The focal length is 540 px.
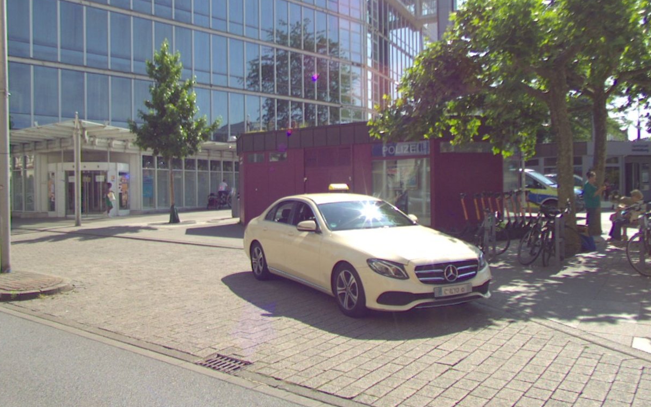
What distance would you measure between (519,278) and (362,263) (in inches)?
137

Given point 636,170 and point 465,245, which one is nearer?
point 465,245

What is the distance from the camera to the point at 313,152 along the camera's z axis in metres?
17.6

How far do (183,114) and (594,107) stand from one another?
13.5m

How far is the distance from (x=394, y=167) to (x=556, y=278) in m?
8.05

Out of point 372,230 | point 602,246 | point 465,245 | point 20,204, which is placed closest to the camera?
point 465,245

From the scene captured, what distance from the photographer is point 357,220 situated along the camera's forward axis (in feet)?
28.5

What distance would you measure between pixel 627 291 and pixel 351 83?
159 feet

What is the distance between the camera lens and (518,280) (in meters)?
8.71

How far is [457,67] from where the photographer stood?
12.0 m

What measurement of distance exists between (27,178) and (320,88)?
28.4 metres

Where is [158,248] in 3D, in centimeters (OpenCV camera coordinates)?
(-445, 119, 1399)

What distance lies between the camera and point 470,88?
40.1 ft

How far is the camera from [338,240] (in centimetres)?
701

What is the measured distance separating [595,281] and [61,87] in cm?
3152

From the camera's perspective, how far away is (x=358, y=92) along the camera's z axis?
5340 centimetres

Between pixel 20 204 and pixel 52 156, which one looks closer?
pixel 52 156

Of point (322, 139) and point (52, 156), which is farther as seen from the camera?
point (52, 156)

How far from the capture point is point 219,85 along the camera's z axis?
41.0 m

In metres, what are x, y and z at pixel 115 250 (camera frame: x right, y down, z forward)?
(-5.48, 1.22, 13.52)

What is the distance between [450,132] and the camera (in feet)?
51.4

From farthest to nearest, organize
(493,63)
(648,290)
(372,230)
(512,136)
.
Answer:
(512,136)
(493,63)
(648,290)
(372,230)

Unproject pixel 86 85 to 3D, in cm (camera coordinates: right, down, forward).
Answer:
(-1522, -734, 3253)
